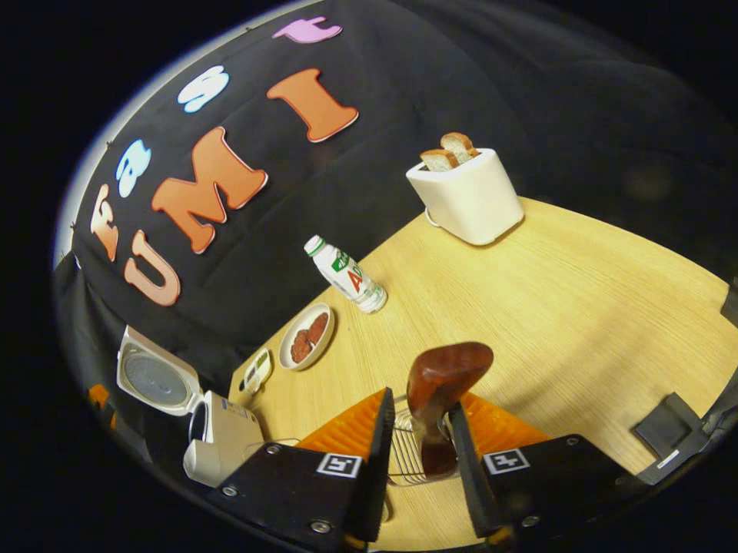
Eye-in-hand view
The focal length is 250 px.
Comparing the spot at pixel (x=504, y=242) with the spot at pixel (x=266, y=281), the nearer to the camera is the spot at pixel (x=504, y=242).
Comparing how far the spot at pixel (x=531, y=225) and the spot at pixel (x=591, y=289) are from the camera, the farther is the spot at pixel (x=531, y=225).
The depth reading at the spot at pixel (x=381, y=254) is 26.3 inches.
